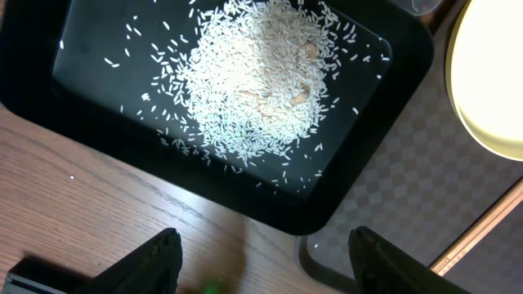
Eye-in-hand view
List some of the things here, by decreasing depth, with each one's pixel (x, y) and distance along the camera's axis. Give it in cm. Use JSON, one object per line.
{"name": "wooden chopstick", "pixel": [507, 198], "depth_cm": 26.2}
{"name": "gray checkered mat", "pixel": [428, 180], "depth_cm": 25.5}
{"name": "black tray", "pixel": [80, 72], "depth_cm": 21.9}
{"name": "black plastic part", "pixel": [30, 33], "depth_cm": 19.2}

